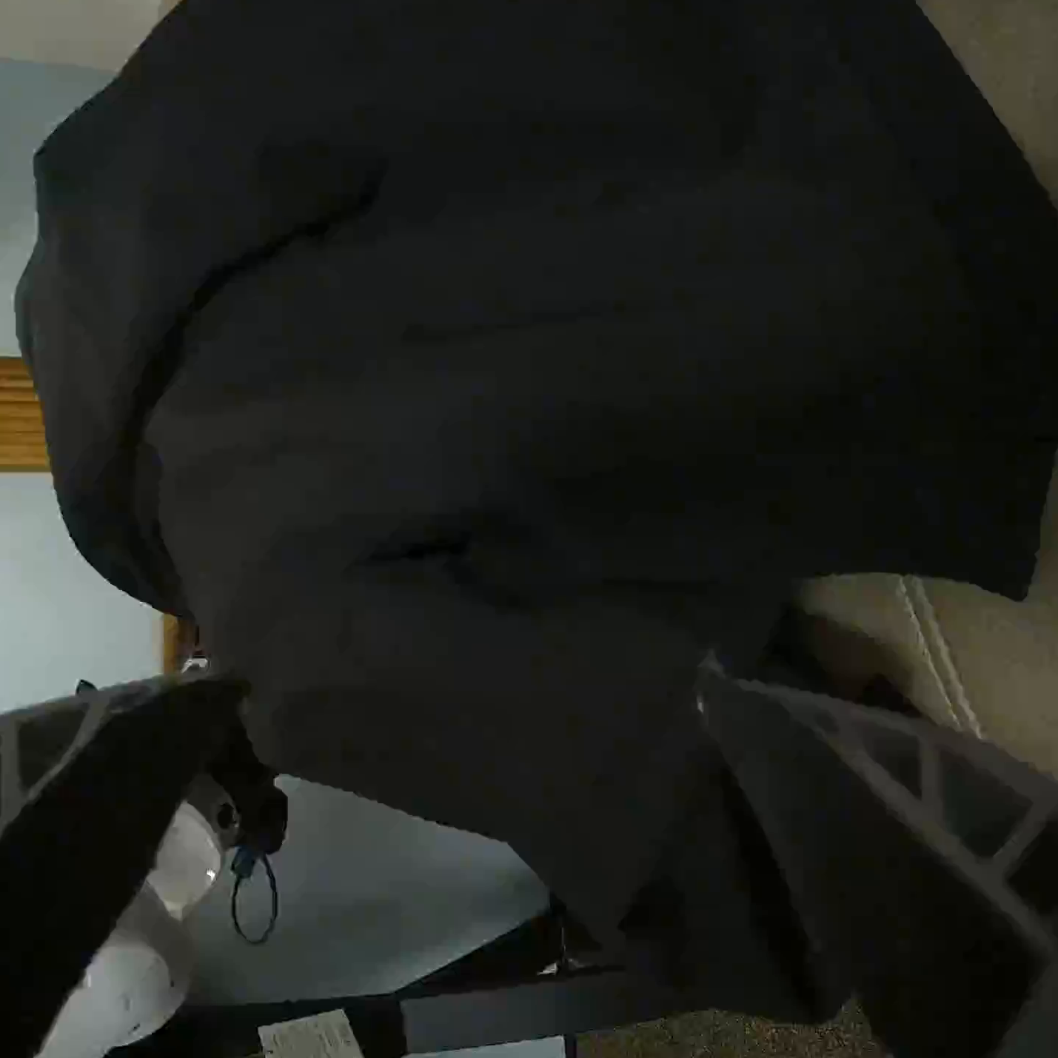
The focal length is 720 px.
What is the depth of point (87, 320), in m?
0.245
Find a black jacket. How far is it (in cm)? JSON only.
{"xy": [560, 295], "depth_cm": 18.3}
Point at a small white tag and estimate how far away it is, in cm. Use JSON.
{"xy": [317, 1044], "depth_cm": 72.7}
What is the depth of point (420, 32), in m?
0.187
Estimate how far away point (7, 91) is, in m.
1.160
